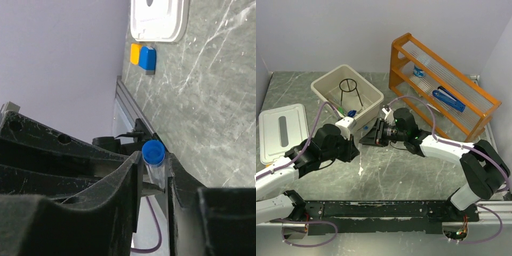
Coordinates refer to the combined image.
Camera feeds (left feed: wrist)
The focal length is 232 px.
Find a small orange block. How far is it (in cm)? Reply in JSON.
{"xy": [135, 53], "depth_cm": 50.4}
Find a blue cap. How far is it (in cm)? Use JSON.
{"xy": [153, 151], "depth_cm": 13.6}
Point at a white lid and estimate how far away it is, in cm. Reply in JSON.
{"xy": [157, 21], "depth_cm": 41.4}
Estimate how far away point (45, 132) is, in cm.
16.7
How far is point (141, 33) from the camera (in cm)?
47.7
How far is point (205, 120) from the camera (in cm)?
33.7
